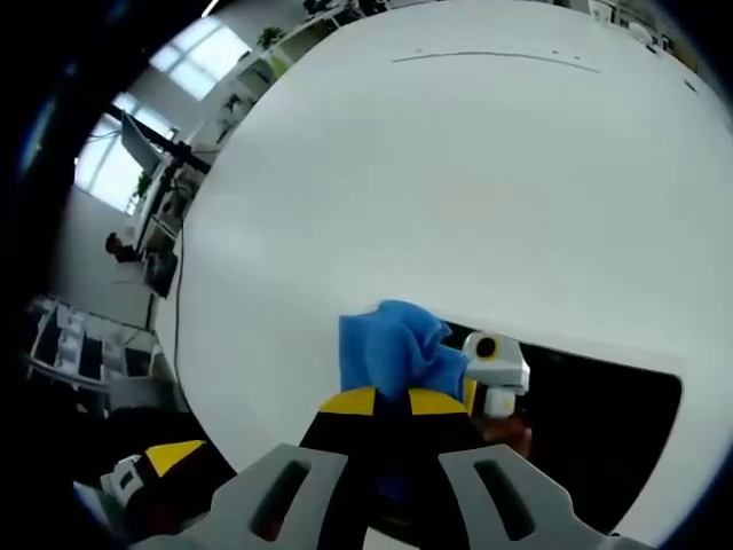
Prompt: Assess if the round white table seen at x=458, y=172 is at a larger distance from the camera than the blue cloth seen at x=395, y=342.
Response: Yes

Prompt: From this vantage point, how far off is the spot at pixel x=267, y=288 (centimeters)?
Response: 20.7

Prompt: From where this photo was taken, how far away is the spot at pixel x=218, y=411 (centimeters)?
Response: 20.1

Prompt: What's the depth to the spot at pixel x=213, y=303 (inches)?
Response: 9.8

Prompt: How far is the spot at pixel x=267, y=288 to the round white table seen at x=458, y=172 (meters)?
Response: 0.191

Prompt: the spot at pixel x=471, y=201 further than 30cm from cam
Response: No

